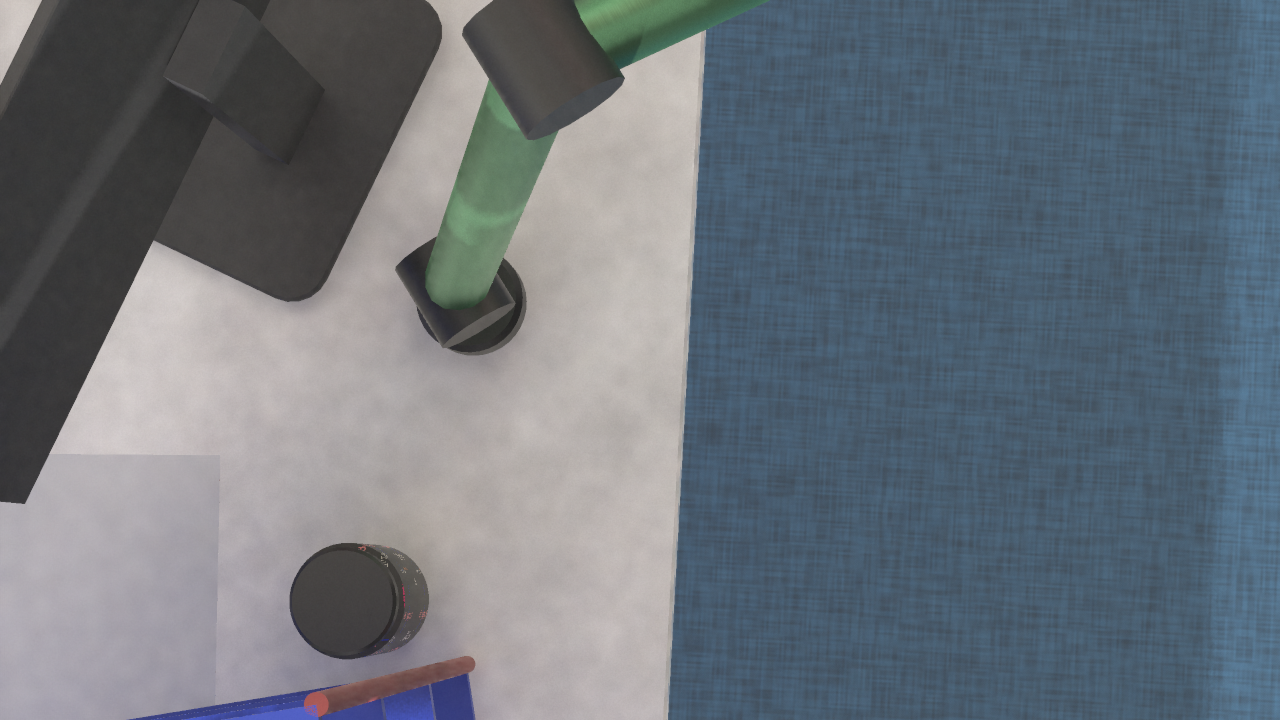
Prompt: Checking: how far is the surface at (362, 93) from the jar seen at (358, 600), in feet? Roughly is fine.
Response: 1 foot

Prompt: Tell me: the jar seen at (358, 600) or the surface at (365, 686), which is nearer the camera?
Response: the surface at (365, 686)

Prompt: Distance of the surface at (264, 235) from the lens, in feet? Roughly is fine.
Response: 6 feet

